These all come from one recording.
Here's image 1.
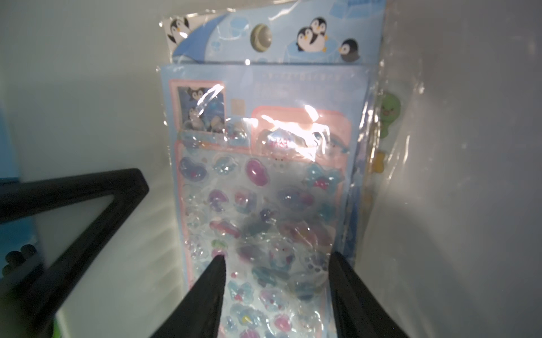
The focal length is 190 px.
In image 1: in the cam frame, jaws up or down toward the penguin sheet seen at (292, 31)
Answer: up
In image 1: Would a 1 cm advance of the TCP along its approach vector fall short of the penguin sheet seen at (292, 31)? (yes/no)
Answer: yes
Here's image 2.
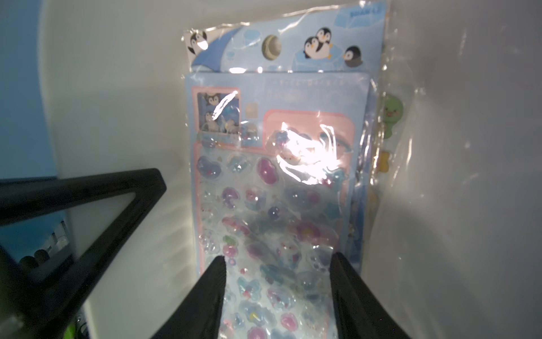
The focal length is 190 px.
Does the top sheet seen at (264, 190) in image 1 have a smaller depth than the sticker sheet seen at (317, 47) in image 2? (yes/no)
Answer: no
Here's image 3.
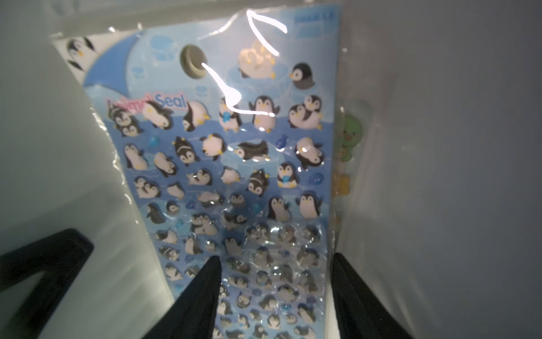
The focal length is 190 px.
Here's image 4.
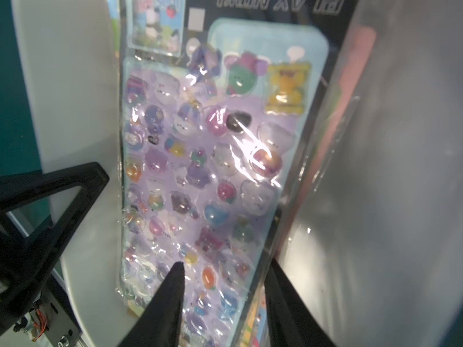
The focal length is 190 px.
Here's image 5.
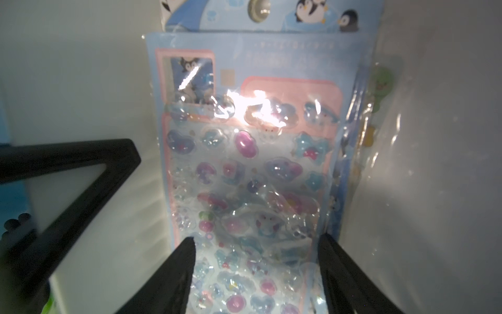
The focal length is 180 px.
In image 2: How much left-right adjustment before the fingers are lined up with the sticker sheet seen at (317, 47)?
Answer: right 1.4 cm
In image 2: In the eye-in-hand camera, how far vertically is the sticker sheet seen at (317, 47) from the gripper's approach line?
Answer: up 9.2 cm
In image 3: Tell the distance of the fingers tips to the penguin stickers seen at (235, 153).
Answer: approximately 6.0 cm
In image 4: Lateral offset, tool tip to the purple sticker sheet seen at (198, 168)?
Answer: left 1.5 cm
